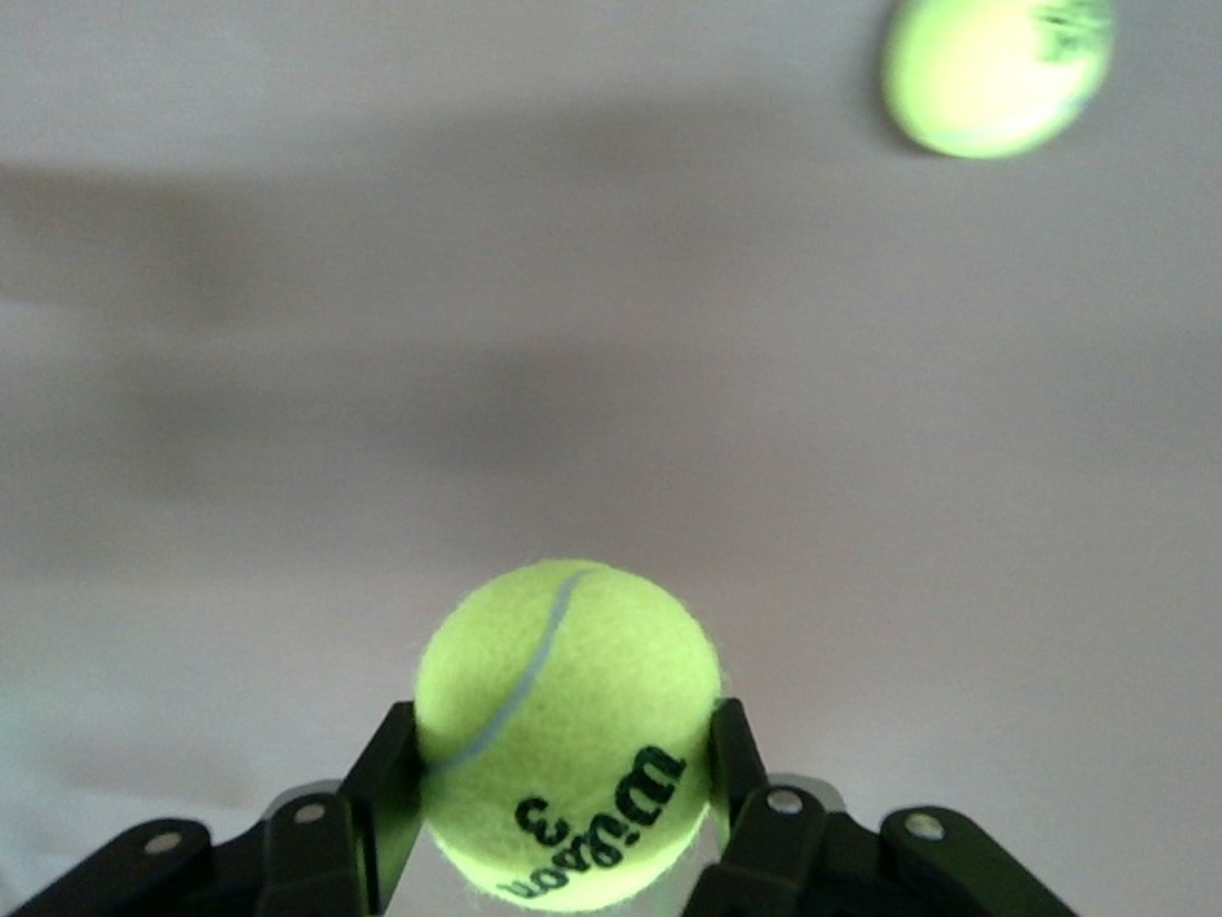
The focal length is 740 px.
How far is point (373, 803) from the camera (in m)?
0.12
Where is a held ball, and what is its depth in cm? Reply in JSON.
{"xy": [568, 730], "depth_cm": 12.3}
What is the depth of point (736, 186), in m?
0.33
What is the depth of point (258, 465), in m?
0.46
